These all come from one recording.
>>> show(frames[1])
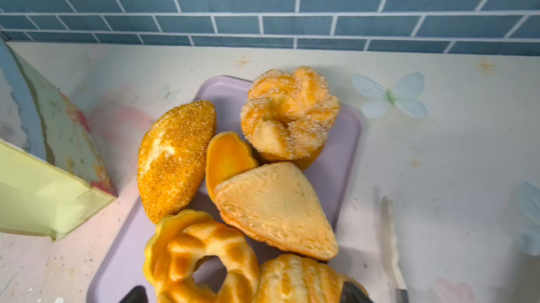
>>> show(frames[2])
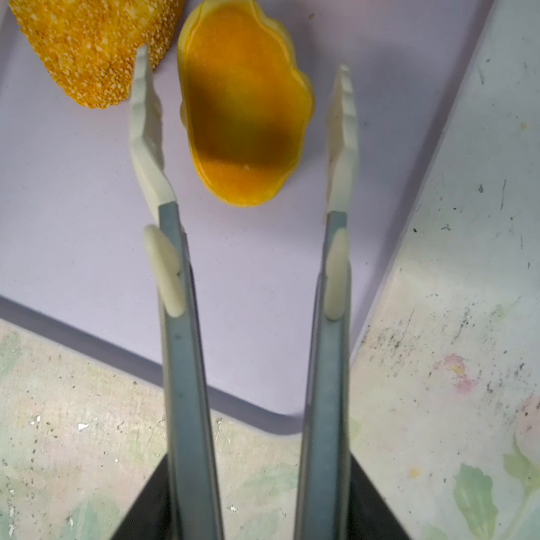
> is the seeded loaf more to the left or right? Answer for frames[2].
left
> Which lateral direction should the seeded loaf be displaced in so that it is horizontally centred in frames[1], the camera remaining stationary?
right
